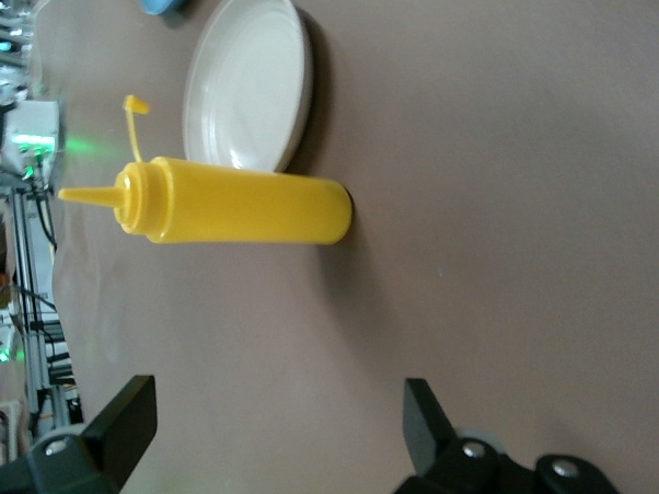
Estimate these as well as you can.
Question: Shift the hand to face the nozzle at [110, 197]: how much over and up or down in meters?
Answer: 0.083 to the left; 0.072 up

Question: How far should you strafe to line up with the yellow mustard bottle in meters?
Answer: 0.054 to the left

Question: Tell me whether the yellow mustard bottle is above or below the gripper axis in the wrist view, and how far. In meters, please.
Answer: 0.070 up

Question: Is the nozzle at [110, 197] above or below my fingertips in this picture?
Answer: above

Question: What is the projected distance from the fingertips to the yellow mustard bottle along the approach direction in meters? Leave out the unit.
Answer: 0.040

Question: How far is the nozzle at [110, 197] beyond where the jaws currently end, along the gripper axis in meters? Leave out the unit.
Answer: 0.043

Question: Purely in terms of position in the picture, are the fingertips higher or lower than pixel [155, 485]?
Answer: higher

